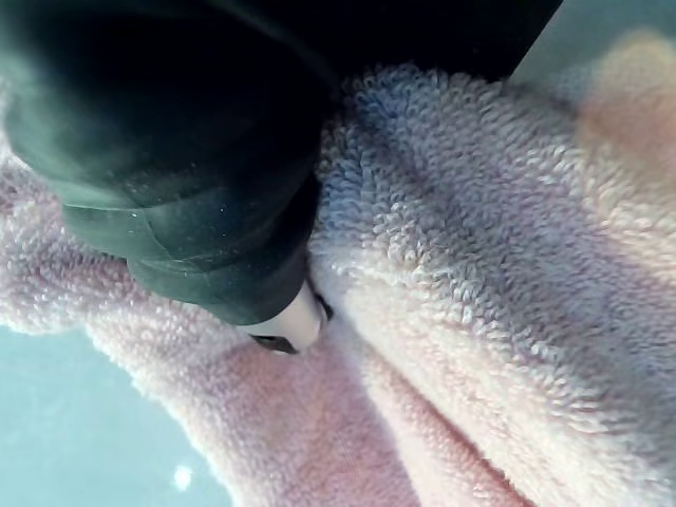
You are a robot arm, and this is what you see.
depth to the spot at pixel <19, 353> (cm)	16.4
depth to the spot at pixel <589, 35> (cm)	9.4
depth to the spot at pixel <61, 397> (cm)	16.7
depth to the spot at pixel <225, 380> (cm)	9.6
